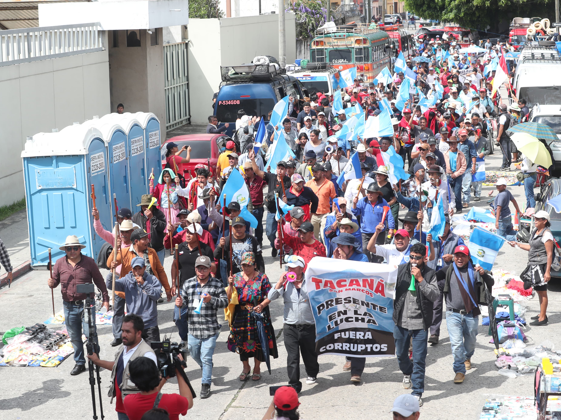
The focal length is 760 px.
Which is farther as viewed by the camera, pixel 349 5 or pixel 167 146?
pixel 349 5

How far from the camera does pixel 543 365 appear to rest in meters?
6.66

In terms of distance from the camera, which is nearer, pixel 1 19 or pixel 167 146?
pixel 167 146

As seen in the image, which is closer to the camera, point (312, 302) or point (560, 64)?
point (312, 302)

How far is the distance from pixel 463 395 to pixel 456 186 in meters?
8.58

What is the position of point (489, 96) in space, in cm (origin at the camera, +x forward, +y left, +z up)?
(2979, -819, 446)

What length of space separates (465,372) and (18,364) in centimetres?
513

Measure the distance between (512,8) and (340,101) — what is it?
4731cm

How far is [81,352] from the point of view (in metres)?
8.71

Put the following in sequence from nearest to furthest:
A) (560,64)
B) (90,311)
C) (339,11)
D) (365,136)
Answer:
(90,311) < (365,136) < (560,64) < (339,11)

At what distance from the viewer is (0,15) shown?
26.5m

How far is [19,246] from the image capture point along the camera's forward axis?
47.4 feet

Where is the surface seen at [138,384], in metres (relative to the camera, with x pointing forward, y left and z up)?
(5.30, 0.98, -1.21)

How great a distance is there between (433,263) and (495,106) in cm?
1794

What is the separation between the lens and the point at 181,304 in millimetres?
7914

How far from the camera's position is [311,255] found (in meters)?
8.80

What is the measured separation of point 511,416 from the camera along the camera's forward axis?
282 inches

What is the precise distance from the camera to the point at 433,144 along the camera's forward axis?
1404cm

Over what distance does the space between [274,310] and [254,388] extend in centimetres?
263

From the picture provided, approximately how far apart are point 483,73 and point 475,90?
11.3m

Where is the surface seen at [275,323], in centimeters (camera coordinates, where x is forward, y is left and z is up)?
(1017, 7, -152)

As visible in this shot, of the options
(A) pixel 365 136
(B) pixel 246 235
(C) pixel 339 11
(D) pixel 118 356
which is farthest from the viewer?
(C) pixel 339 11

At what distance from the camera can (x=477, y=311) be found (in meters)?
7.89
